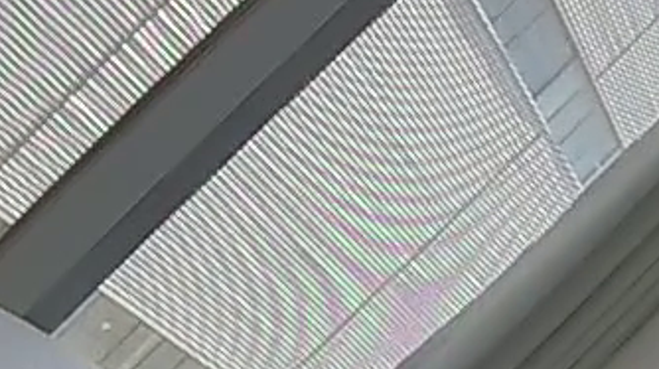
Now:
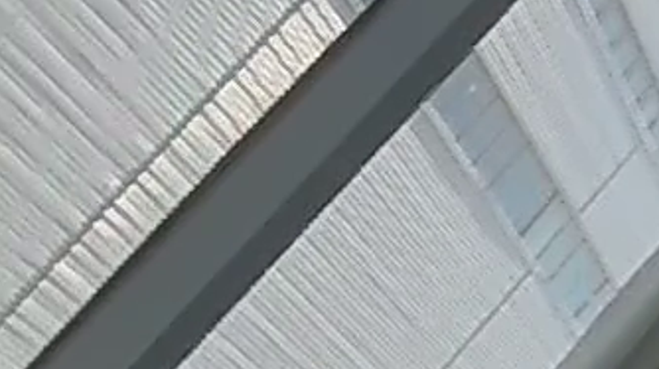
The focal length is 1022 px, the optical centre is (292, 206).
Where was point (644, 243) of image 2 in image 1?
[651, 113]
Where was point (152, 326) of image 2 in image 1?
[157, 159]
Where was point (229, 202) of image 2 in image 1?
[239, 43]
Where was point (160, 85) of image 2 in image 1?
out of view
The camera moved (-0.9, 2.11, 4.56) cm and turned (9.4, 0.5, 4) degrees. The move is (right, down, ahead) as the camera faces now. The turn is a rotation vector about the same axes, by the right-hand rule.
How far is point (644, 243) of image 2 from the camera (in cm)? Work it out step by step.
Match in image 1: (651, 113)
Lens distortion: too large to triangulate
Estimated depth ≈ 203.8 cm
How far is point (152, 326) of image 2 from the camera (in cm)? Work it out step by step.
Match in image 1: (157, 159)
Lens distortion: small
Corrected for the turn = (157, 159) rotated by (-9.4, -0.5, -4) degrees = (150, 337)
Parallax in y = 337 - 326 = 11 px
Pixels from centre = 337 - 206 = 131 px
Depth = (focal length × move down - pixels from centre × move ahead) / parallax = (1022 × 2.11 - 131 × 4.56) / 11 = (2156.42 - 597.36) / 11 = 1559.06 / 11 = 141.7 cm
